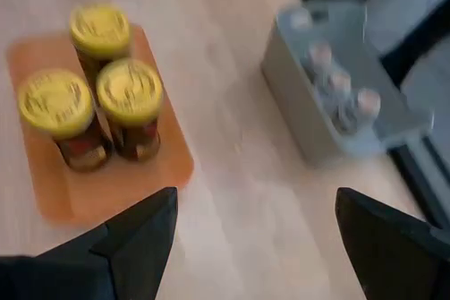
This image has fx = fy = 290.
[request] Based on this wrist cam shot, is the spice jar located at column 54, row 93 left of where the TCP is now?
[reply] Yes.
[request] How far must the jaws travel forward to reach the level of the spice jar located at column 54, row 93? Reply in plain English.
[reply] Depth-wise, along the approach, the spice jar located at column 54, row 93 lies in front of the fingers by 4.5 in.
